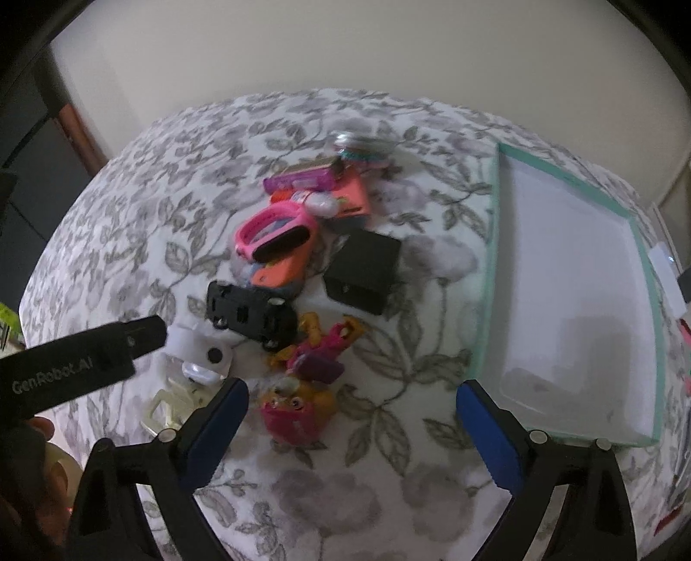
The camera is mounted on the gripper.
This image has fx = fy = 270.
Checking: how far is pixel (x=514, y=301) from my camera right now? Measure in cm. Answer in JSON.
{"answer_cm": 18.5}
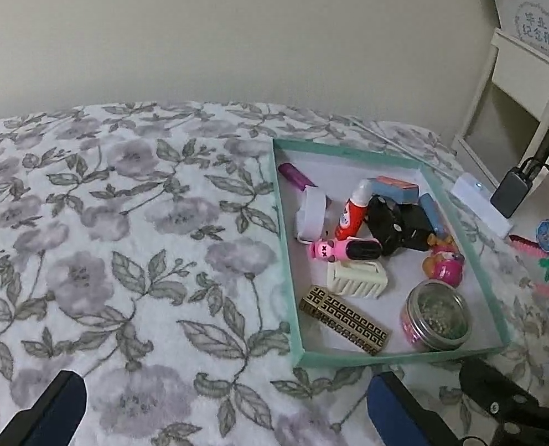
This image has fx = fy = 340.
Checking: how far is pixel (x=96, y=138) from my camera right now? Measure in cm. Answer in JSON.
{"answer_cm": 45.3}
